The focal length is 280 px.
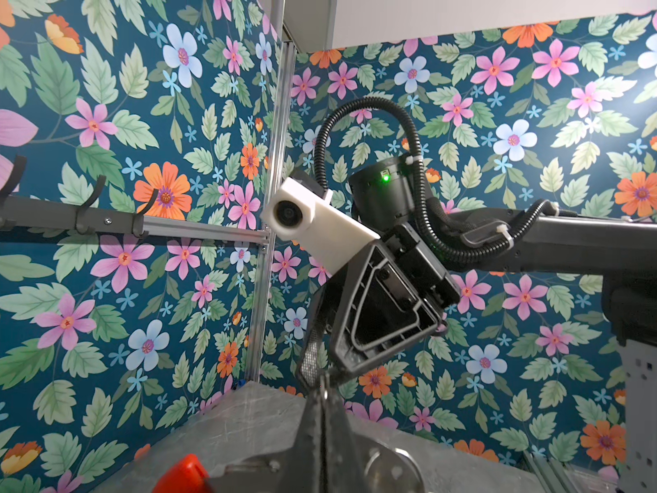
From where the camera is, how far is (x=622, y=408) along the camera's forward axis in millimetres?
591

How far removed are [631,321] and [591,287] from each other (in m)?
0.374

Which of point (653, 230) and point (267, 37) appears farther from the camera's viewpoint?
point (267, 37)

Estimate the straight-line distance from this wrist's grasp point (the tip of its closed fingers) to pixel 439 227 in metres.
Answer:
0.216

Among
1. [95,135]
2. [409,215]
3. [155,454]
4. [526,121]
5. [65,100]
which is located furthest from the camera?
[526,121]

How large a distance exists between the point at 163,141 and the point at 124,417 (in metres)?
0.462

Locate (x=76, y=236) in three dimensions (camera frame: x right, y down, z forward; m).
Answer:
(-0.359, -0.014, 0.389)

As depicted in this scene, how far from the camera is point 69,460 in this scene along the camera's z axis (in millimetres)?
401

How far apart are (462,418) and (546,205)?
62.3cm

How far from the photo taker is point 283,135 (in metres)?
0.838

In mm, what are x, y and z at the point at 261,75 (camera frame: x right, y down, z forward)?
(-181, -428, 744)

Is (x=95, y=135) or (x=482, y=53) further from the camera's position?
(x=482, y=53)

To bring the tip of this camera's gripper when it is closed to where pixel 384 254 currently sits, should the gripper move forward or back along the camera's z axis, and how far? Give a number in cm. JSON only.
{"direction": "forward", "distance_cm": 8.9}

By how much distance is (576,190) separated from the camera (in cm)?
62.3

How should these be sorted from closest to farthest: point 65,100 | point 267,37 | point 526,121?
point 65,100 → point 526,121 → point 267,37

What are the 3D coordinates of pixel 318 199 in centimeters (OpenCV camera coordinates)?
(-0.8, -3.2, 20.4)

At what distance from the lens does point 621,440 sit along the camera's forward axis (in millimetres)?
591

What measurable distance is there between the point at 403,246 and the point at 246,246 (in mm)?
639

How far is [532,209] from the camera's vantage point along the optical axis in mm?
263

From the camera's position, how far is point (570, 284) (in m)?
0.626

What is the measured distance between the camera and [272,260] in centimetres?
85.1

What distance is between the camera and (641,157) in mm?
590

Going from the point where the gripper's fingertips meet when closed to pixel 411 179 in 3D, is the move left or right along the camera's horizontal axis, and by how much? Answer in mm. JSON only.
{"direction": "right", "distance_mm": 81}

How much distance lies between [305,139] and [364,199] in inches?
24.54

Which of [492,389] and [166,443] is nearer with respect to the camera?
[166,443]

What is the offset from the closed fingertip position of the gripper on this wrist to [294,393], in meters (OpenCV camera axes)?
(-0.102, 0.357, 0.722)

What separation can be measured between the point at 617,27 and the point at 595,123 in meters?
0.192
